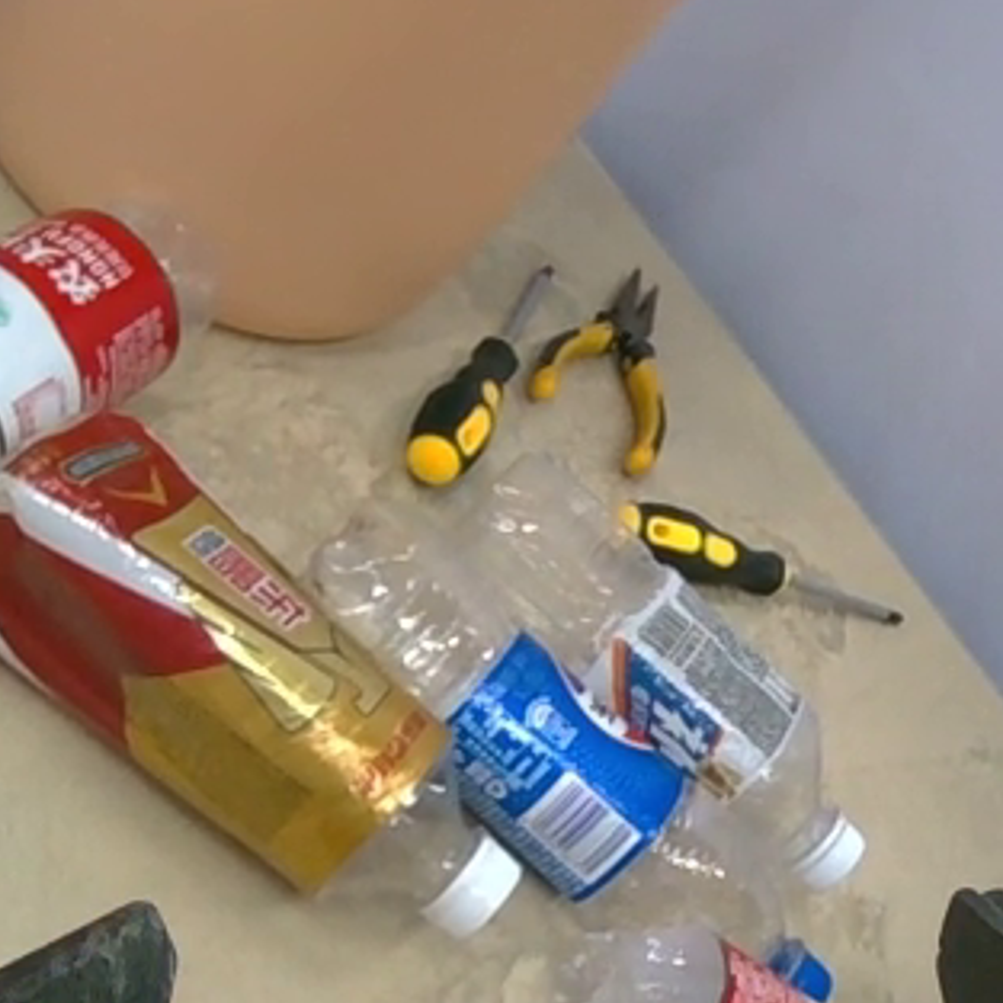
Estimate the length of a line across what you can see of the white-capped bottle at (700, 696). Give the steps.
Physical size ≈ 19.7 cm
Endpoints: (487, 483), (860, 857)
Size in pixels = √((860 − 487)² + (857 − 483)²) = 528 px
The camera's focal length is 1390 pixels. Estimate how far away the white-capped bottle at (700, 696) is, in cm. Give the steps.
Depth = focal length × physical size ÷ size in pixels = 1390 × 19.7 ÷ 528 = 51.9 cm
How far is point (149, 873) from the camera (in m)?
0.395
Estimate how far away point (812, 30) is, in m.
0.763
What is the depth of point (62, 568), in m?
0.365
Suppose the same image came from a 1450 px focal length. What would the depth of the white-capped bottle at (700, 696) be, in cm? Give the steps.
Depth = focal length × physical size ÷ size in pixels = 1450 × 19.7 ÷ 528 = 54.1 cm
